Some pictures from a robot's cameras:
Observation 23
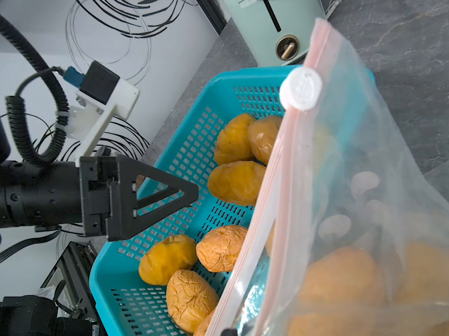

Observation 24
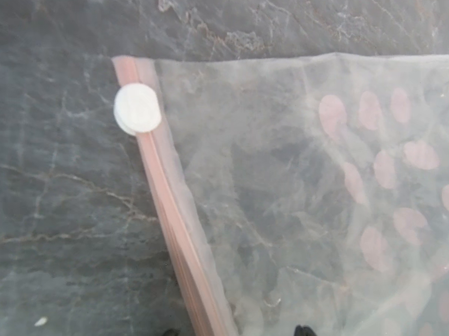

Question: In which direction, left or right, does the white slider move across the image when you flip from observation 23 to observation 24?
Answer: left

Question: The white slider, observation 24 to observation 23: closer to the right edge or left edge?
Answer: right edge

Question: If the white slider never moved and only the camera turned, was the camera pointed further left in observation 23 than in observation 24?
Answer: yes

